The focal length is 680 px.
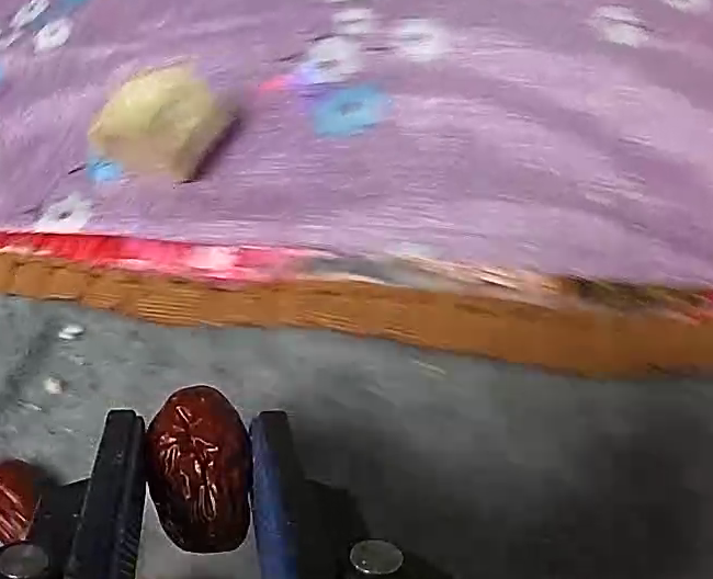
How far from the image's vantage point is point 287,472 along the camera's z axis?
0.335ft

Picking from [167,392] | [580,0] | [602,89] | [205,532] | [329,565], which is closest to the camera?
[329,565]

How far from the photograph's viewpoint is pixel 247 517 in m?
0.113

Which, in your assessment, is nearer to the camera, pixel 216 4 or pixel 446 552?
pixel 446 552

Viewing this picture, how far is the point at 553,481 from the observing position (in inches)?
5.80

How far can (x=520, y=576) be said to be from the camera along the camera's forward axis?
0.455 ft

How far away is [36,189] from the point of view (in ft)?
0.767

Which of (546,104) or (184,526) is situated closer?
(184,526)

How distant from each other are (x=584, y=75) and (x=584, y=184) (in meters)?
0.049

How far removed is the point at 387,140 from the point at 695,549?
0.149 metres

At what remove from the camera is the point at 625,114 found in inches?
7.93

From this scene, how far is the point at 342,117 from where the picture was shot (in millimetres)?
221

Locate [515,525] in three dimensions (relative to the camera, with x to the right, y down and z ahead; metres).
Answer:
(0.038, 0.053, 0.144)

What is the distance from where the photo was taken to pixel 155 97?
0.202m

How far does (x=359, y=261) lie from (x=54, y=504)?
0.108 m

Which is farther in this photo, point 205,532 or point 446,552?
point 446,552

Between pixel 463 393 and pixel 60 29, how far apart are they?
0.264 m

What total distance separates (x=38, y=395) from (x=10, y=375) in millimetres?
13

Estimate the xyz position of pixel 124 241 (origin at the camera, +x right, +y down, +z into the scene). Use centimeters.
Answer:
(-7.1, -1.5, 20.0)

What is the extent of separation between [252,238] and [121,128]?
0.059 meters

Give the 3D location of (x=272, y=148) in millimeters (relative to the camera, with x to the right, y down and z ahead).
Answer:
(-27, -47, 220)

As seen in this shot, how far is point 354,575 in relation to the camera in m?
0.080

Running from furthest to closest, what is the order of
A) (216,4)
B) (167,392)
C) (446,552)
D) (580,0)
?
(216,4) → (580,0) → (167,392) → (446,552)
